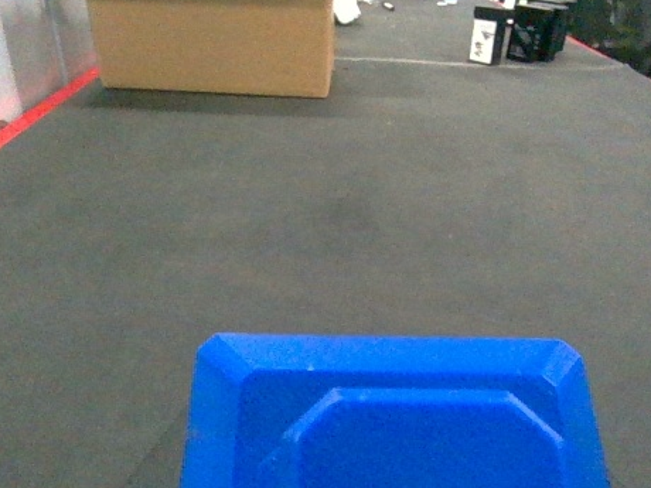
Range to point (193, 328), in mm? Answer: 513 millimetres.
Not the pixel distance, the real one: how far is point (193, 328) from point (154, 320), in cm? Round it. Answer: 4 centimetres.
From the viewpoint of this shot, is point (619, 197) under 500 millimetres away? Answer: No.
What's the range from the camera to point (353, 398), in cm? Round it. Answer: 6 centimetres.
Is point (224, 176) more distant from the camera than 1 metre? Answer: No.
